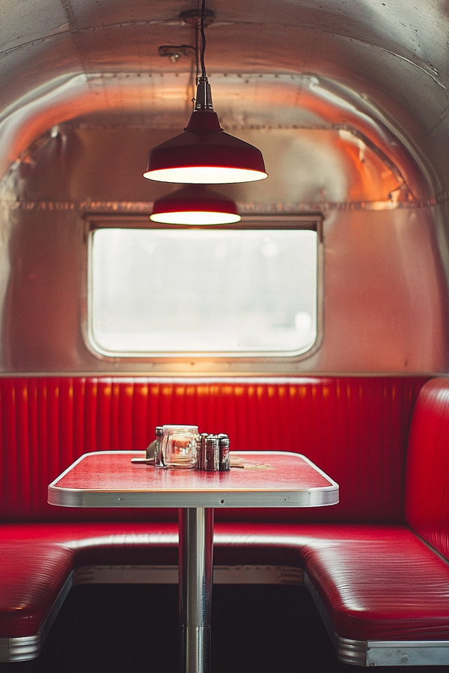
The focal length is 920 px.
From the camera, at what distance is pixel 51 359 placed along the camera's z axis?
5.09 m

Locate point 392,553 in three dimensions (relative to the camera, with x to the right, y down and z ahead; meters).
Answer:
(0.74, 0.95, 4.07)

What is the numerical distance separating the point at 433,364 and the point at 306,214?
1089mm

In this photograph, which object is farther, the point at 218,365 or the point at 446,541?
the point at 218,365

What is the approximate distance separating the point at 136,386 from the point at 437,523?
5.54 ft

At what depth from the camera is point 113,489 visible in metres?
2.85

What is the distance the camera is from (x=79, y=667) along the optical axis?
4215mm

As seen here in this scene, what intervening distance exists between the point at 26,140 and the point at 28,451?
172 cm

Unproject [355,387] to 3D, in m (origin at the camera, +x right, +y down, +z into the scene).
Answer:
(0.69, 0.27, 4.90)

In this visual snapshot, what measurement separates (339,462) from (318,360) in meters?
0.62

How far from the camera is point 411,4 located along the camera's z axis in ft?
11.7

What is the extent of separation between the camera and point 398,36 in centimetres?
393

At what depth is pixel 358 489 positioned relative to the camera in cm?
480

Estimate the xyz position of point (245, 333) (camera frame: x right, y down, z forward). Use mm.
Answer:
(119, -16, 5199)

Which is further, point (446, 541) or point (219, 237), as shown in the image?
point (219, 237)

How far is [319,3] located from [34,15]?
121 centimetres

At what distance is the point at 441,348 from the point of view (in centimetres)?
504

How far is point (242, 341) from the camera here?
5.20 metres

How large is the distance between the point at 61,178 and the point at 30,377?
1.14 m

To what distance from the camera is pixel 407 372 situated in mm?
5128

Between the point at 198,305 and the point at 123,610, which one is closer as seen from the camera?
the point at 123,610
